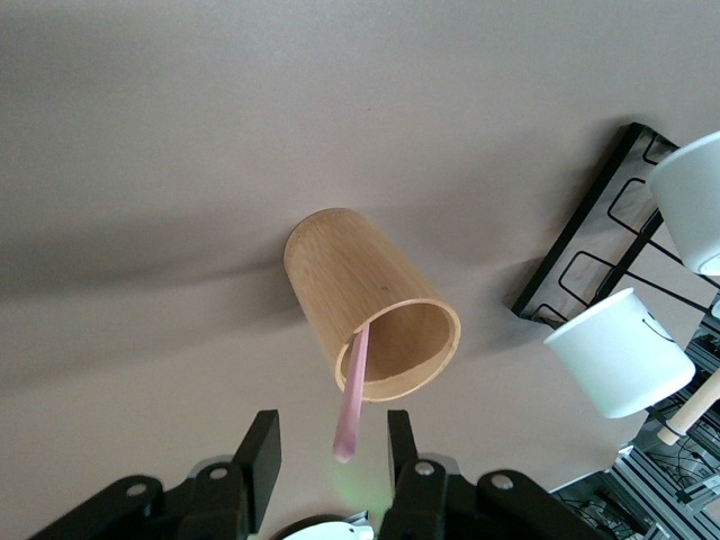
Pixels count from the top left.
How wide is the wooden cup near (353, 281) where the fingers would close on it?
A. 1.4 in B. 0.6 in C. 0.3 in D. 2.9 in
D

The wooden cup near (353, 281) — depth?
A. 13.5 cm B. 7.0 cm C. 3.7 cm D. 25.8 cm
D

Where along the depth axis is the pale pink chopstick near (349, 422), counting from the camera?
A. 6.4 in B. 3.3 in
A

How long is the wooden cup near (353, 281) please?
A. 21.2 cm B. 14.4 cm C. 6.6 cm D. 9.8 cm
B

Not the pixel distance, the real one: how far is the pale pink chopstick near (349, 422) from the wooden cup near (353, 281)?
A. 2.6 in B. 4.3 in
B

